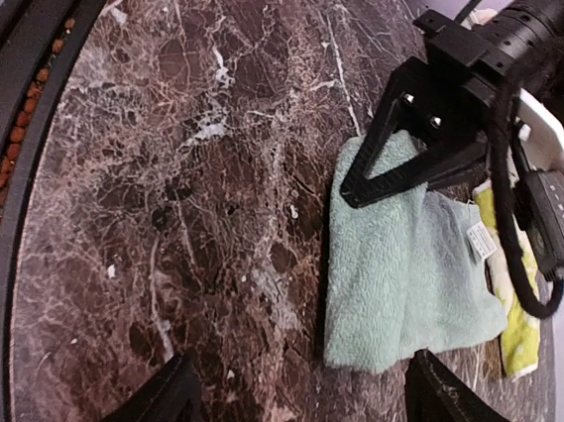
(1) From the gripper, is the towel at [378, 325] toward the right or left edge of the image?
Solution: right
(2) left or right: which way does the towel at [378, 325] go to reach the white tag?
Solution: right
(3) If the robot picked up the white tag and set it down at the towel at [378, 325], would the object move farther from the camera or closer to the camera?
Solution: closer
(4) Using the white tag as the origin, is the towel at [378, 325] up or down along the image's vertical axis?
Solution: down
